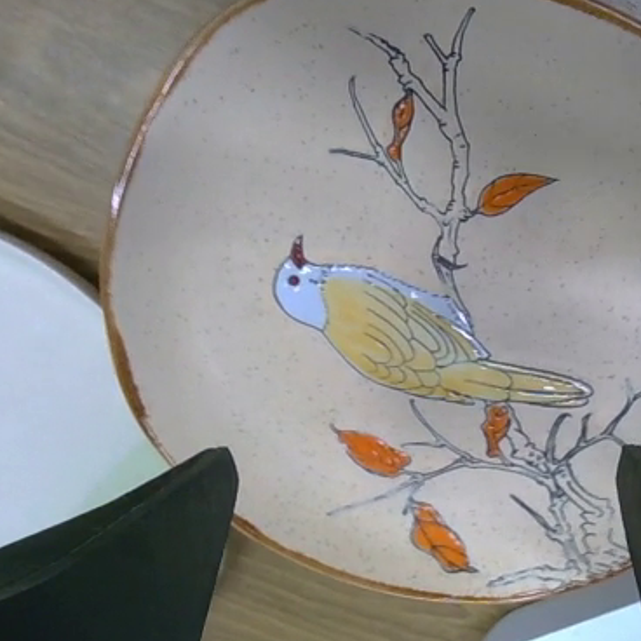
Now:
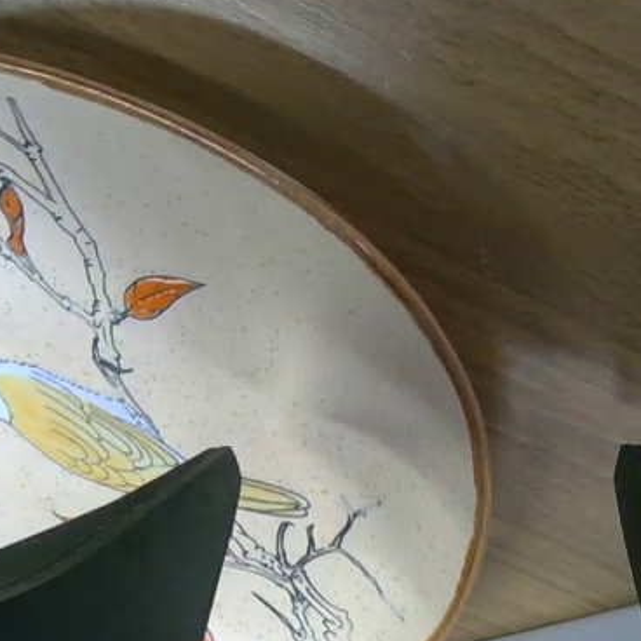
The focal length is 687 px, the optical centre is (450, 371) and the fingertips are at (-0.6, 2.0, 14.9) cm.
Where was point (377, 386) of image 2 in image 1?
out of view
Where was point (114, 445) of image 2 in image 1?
[423, 343]
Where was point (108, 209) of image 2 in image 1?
[494, 114]
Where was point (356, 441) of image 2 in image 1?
out of view
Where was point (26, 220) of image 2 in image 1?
[412, 128]
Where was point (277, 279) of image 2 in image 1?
[630, 168]
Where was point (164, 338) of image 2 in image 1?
[505, 233]
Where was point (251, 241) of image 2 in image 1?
[622, 134]
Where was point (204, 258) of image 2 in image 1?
[568, 154]
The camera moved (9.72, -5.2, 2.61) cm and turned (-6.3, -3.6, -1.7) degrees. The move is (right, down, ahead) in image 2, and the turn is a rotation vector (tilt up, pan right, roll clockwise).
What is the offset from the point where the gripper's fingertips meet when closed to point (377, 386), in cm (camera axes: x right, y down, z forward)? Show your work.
In image 1: out of view, so can't triangulate
Estimated depth ~ 15.2 cm
Right of the camera = (x - centre x) * depth / focal length = (377 - 450) * 15.2 / 687 = -1.6 cm
Down from the camera = (y - centre y) * depth / focal length = (386 - 371) * 15.2 / 687 = 0.3 cm
From the fingertips = (right, down, depth) - fingertips = (-1.6, 0.3, 15.2) - (-0.6, 2.0, 14.9) = (-1.0, -1.7, 0.3) cm
Between the fingers? maybe
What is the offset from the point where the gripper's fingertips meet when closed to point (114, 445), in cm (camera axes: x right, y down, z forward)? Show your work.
In image 1: (423, 343)
Lens distortion: small
Corrected for the turn = (423, 343) rotated by (6.3, 3.6, 1.7) degrees = (468, 267)
Disparity in x = 468 - 114 = 354 px
Pixels from centre = 468 - 450 = 18 px
Depth = (focal length * move right - pixels from centre * move ahead) / disparity = (687 * 9.72 - 18 * 2.61) / 354 = (6677.64 - 46.98) / 354 = 6630.66 / 354 = 18.7 cm
Right of the camera ~ -9.3 cm
Down from the camera ~ 2.0 cm
From the fingertips = (right, down, depth) - fingertips = (-9.3, 2.0, 18.7) - (-0.6, 2.0, 14.9) = (-8.7, 0.0, 3.8) cm
Between the fingers? no
